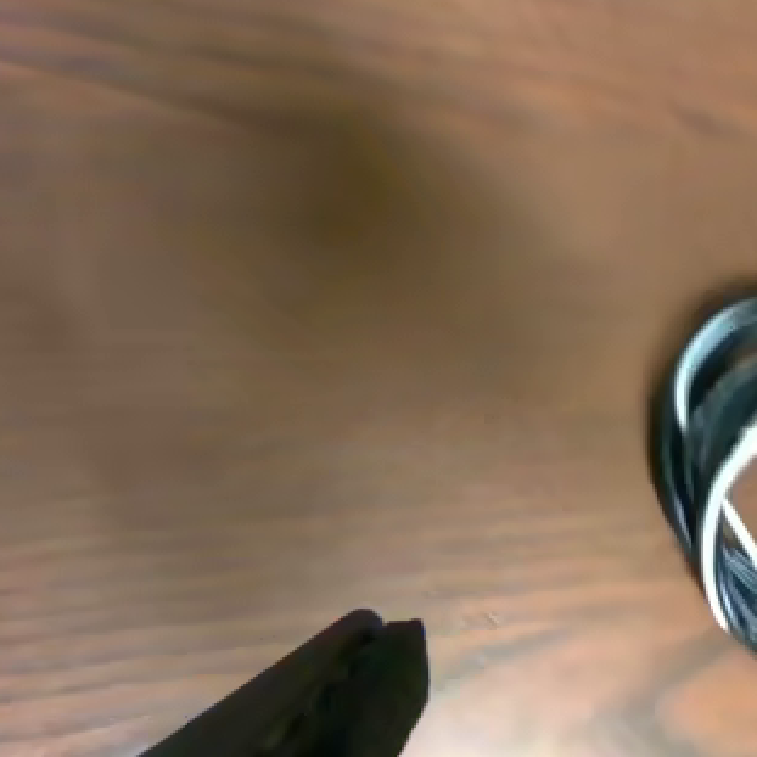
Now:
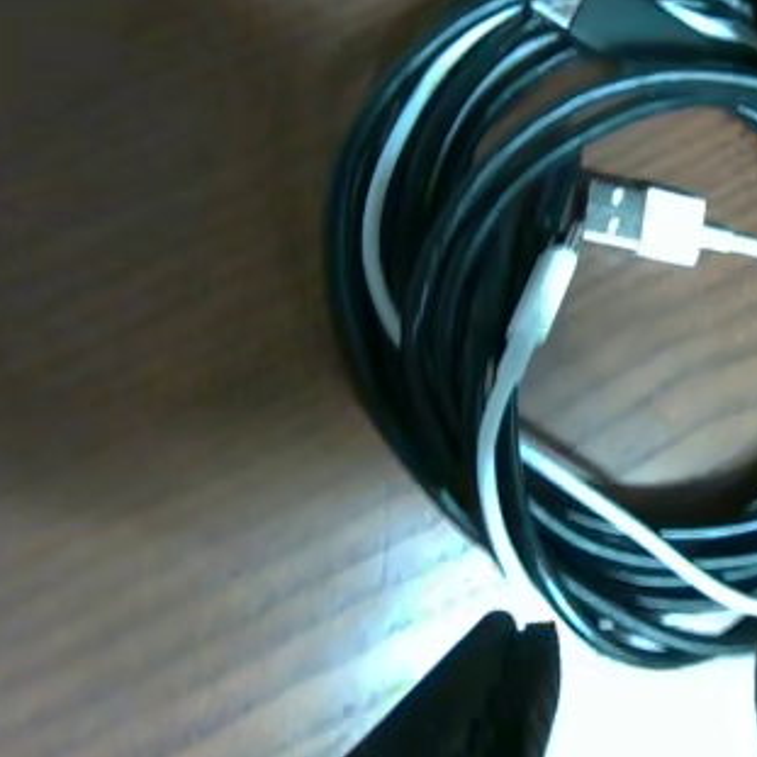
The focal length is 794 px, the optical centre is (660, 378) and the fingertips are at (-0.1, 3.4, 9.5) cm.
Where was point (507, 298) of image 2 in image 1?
[737, 429]
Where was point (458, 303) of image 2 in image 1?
[716, 420]
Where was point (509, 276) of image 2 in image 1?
[741, 419]
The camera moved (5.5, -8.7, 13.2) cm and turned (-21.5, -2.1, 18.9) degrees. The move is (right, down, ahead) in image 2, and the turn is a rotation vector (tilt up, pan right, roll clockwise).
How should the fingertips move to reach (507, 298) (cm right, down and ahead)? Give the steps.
Match in image 1: (737, 429)
Lens distortion: small
With the camera's turn undone = (737, 429) rotated by (21.5, 2.1, -18.9) degrees = (733, 93)
Disparity in x = 733 - 507 = 226 px
Pixels from centre = 733 - 660 = 73 px
Depth = (focal length * move right - pixels from centre * move ahead) / disparity = (794 * 5.5 - 73 * 13.2) / 226 = (4367 - 963.6) / 226 = 3403.4 / 226 = 15.1 cm
Right of the camera = (x - centre x) * depth / focal length = (507 - 660) * 15.1 / 794 = -2.9 cm
Down from the camera = (y - centre y) * depth / focal length = (298 - 378) * 15.1 / 794 = -1.5 cm
From the fingertips = (right, down, depth) - fingertips = (-2.9, -1.5, 15.1) - (-0.1, 3.4, 9.5) = (-2.8, -4.9, 5.6) cm
Is that point where the fingertips would close? no
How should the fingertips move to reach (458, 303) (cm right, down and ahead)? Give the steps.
Match in image 1: (716, 420)
Lens distortion: small
With the camera's turn undone = (716, 420) rotated by (21.5, 2.1, -18.9) degrees = (709, 91)
Disparity in x = 709 - 458 = 251 px
Pixels from centre = 709 - 660 = 49 px
Depth = (focal length * move right - pixels from centre * move ahead) / disparity = (794 * 5.5 - 49 * 13.2) / 251 = (4367 - 646.8) / 251 = 3720.2 / 251 = 14.8 cm
Right of the camera = (x - centre x) * depth / focal length = (458 - 660) * 14.8 / 794 = -3.8 cm
Down from the camera = (y - centre y) * depth / focal length = (303 - 378) * 14.8 / 794 = -1.4 cm
From the fingertips = (right, down, depth) - fingertips = (-3.8, -1.4, 14.8) - (-0.1, 3.4, 9.5) = (-3.7, -4.8, 5.3) cm
Is that point where the fingertips would close? no
